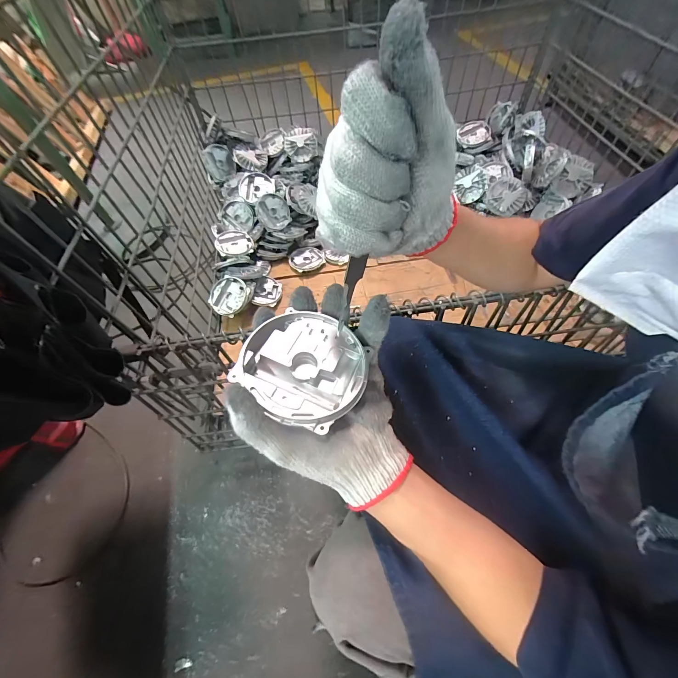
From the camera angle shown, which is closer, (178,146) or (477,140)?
(178,146)

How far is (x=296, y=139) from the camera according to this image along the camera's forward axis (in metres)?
1.067

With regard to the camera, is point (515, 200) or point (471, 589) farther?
point (515, 200)

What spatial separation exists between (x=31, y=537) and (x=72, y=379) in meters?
0.809

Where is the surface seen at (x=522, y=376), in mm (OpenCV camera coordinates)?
(246, 51, 418)

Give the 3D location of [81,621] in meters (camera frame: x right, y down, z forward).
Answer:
(-0.553, 0.605, 0.667)

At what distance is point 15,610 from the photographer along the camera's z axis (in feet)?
2.233

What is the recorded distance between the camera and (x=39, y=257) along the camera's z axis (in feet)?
1.261

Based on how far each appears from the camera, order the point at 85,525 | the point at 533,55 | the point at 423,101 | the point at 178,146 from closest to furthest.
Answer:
1. the point at 423,101
2. the point at 85,525
3. the point at 178,146
4. the point at 533,55

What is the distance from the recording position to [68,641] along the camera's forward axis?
649 mm

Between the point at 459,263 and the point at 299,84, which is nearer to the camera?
the point at 459,263

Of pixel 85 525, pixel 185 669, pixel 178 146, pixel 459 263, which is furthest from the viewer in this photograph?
pixel 178 146

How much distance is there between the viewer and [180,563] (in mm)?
716

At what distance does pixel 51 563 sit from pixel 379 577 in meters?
0.886

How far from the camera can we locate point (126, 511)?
772mm

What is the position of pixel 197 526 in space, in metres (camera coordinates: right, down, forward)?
(-0.340, 0.450, 0.749)

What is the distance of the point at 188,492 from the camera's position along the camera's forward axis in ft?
2.594

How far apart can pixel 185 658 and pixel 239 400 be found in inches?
29.82

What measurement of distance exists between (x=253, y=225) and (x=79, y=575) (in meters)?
1.001

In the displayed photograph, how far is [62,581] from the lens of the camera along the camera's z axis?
705mm

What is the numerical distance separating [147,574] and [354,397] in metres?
0.797

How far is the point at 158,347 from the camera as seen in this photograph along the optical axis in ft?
1.489

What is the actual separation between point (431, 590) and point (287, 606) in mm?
546
